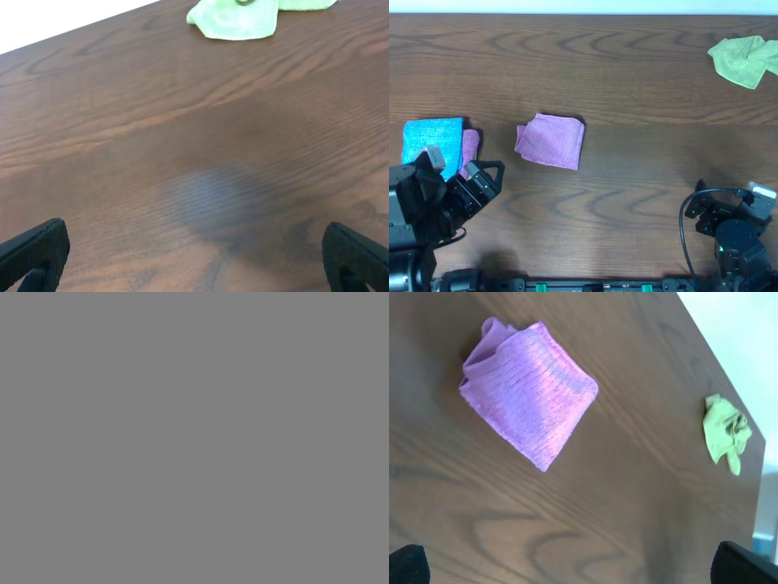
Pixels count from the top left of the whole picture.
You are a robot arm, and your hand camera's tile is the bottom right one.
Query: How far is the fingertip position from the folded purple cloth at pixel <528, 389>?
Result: Approx. 260mm
